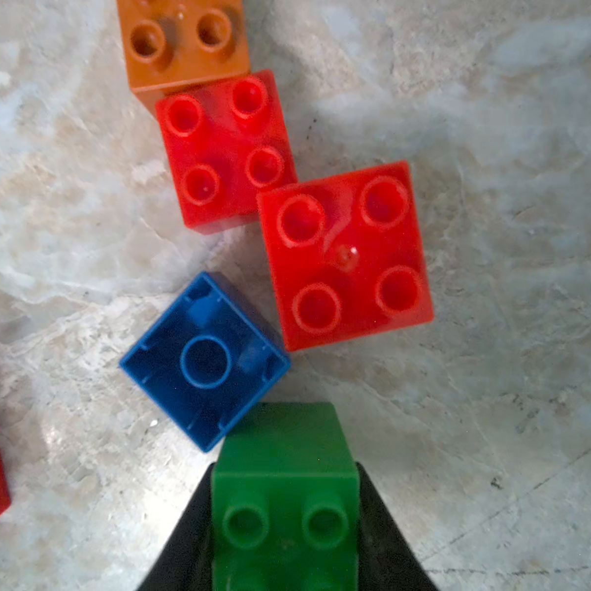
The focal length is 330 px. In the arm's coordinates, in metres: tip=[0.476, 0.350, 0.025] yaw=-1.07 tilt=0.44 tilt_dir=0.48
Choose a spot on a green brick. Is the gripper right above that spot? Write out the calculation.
Green brick: pixel (284, 495)
Going straight down, the gripper lands at: (280, 481)
Error right in the picture: about 0.001 m
Error up in the picture: about 0.012 m (measured in the arm's xy plane; from this camera angle, the point appears below the landing spot)
Picture right, in the arm's axes = (cos(yaw), sin(yaw)) = (cos(-1.07), sin(-1.07)) = (0.480, -0.877)
Picture up, in the arm's axes = (-sin(yaw), cos(yaw)) = (0.877, 0.480)
Move = error right * picture right + error up * picture up = 0.001 * (0.480, -0.877) + 0.012 * (0.877, 0.480) = (0.011, 0.005) m
Target = tip + move = (0.476, 0.350) + (0.011, 0.005) = (0.487, 0.355) m
Distance to move = sqrt(0.011^2 + 0.005^2) = 0.012 m
Lined up (within 0.02 m)? 0.012 < 0.02, so yes
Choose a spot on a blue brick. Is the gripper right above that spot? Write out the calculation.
Blue brick: pixel (208, 360)
Going straight down, the gripper lands at: (280, 481)
Error right in the picture: about -0.019 m
Error up in the picture: about 0.034 m
Picture right, in the arm's axes = (cos(yaw), sin(yaw)) = (cos(-1.07), sin(-1.07)) = (0.480, -0.877)
Picture up, in the arm's axes = (-sin(yaw), cos(yaw)) = (0.877, 0.480)
Move = error right * picture right + error up * picture up = -0.019 * (0.480, -0.877) + 0.034 * (0.877, 0.480) = (0.021, 0.033) m
Target = tip + move = (0.476, 0.350) + (0.021, 0.033) = (0.497, 0.383) m
Distance to move = sqrt(0.021^2 + 0.033^2) = 0.039 m
Lined up (within 0.02 m)? 0.039 >= 0.02, so no
